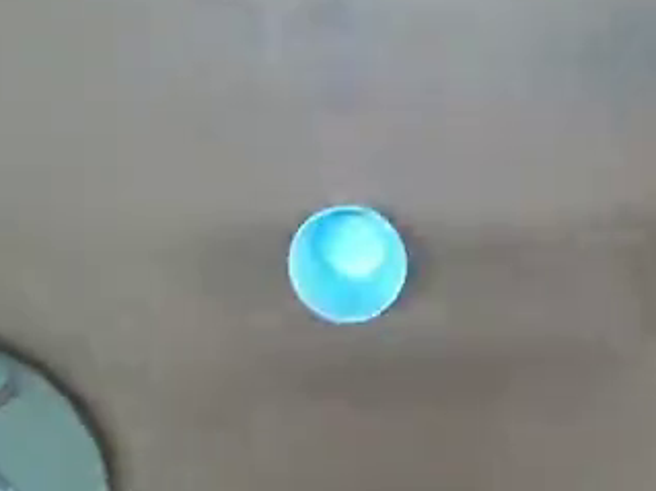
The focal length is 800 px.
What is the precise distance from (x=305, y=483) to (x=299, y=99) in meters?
0.304

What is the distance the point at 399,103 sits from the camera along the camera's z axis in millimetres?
577

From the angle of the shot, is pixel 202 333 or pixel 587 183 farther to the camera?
pixel 202 333

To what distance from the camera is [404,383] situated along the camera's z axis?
24.23 inches

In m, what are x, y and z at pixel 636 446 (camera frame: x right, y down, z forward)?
(0.244, 0.160, 0.607)

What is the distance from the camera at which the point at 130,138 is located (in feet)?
1.972

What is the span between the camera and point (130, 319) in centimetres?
62.8

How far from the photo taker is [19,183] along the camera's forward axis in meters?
0.616

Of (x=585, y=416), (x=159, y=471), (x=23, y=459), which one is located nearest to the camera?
(x=23, y=459)

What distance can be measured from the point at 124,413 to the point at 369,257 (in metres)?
0.236

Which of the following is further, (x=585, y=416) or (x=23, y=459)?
(x=585, y=416)

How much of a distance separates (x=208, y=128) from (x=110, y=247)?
0.120 metres

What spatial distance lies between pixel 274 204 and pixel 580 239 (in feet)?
0.753

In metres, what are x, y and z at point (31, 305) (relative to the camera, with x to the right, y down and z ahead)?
(-0.229, 0.047, 0.634)

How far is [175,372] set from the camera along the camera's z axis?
63.3cm

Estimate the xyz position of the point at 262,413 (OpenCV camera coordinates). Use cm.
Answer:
(-5.1, 13.4, 63.2)

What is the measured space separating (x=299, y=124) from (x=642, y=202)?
259mm

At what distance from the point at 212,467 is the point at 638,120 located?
1.395 ft

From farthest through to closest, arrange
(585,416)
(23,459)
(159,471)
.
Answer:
(159,471)
(585,416)
(23,459)

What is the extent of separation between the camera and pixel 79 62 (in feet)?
1.950

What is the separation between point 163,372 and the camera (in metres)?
0.634

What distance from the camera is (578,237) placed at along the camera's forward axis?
58.1 cm
